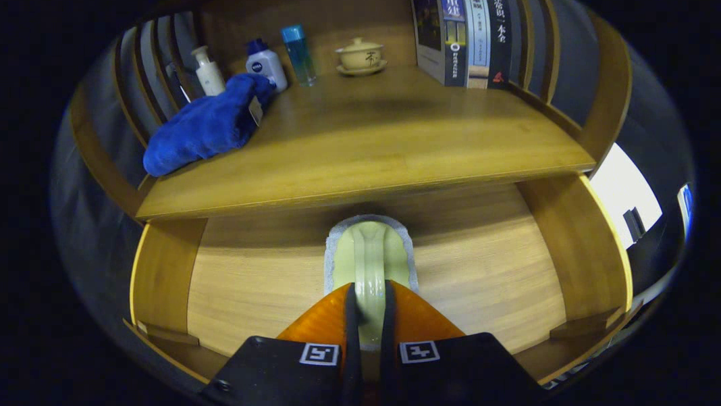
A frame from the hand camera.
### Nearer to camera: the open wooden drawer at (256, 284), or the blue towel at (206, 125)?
The nearer one is the blue towel.

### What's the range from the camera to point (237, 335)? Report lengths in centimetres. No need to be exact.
I'd say 19 centimetres.

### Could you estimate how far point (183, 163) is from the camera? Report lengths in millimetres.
Somewhere near 200 millimetres.

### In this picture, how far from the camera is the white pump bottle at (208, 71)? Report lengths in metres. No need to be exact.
About 0.26 metres from the camera.

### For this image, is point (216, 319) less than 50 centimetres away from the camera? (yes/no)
yes

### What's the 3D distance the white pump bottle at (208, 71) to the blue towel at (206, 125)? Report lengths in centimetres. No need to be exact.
approx 24 centimetres

